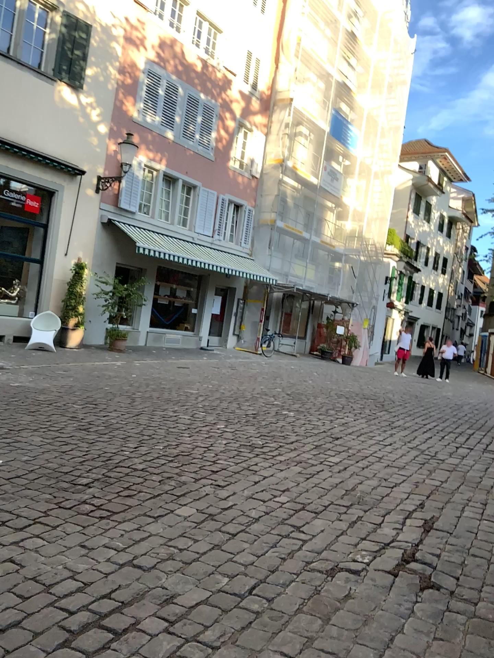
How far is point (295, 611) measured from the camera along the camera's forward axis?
2.41 metres

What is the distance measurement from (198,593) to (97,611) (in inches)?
17.7

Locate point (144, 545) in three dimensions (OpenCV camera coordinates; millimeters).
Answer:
(-552, 1209, 2977)

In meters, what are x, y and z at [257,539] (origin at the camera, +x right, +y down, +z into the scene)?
(0.06, 1.26, 3.17)

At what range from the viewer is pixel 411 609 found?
2514 millimetres

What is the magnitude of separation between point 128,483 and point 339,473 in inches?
73.9

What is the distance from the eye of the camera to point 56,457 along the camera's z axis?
4477 millimetres

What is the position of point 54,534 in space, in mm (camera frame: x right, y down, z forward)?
(-1055, 1170, 3020)

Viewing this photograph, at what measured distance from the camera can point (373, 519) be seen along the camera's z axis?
12.1 feet

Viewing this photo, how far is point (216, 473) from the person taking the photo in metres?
4.50

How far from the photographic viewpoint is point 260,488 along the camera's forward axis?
418 cm

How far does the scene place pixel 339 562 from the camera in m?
2.94

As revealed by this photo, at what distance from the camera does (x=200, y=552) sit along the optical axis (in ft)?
9.63

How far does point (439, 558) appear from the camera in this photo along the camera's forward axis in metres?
3.11
